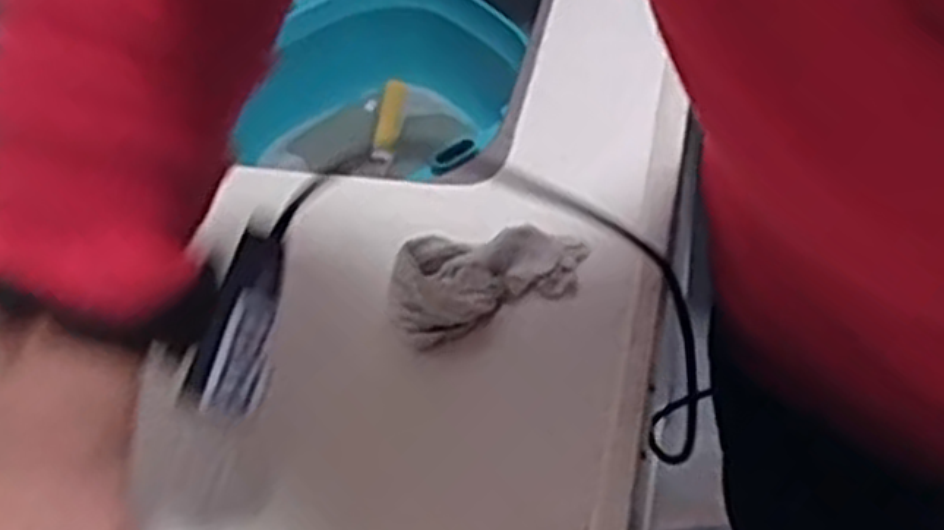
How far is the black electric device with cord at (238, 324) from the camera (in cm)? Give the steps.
Edge pixels: (268, 234), (212, 415)
Physical span ≈ 6.8 cm
Span in pixels = √((268 - 212)² + (415 - 234)²) = 189 px
Focal length ≈ 1080 px
Depth = focal length × physical span / span in pixels = 1080 × 6.8 / 189 = 38.9 cm
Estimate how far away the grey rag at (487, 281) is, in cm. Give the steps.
Edge pixels: (392, 320), (586, 245)
Physical span ≈ 9.5 cm
Span in pixels = √((586 - 392)² + (320 - 245)²) = 208 px
Depth = focal length × physical span / span in pixels = 1080 × 9.5 / 208 = 49.3 cm
